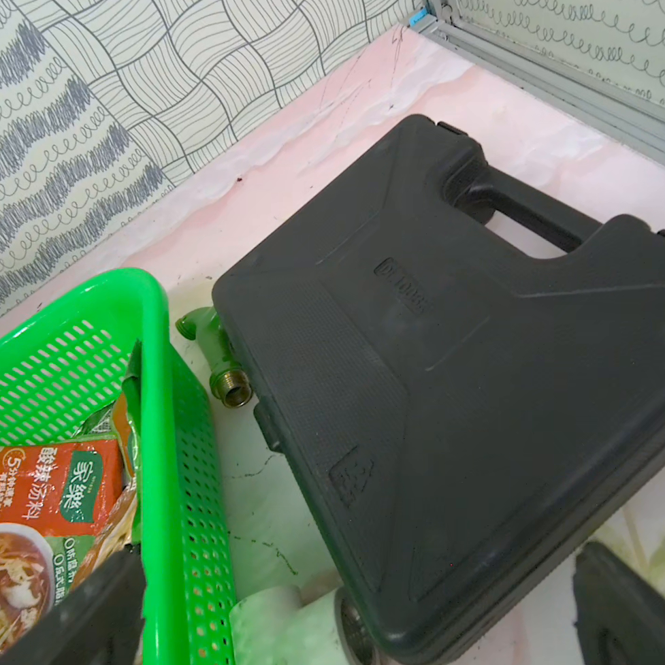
Gripper tips nearest to the black case at (482, 387) or the green basket at (24, 393)? Format: JSON
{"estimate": "black case"}
From the wrist camera view, is the green fitting at (201, 322) on the gripper's left side? Format: JSON
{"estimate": true}
Project the fingertip-to-green fitting at (201, 322) vector onto the approach axis: how long is it? I need it in millimeters. Format: JSON
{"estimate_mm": 251}
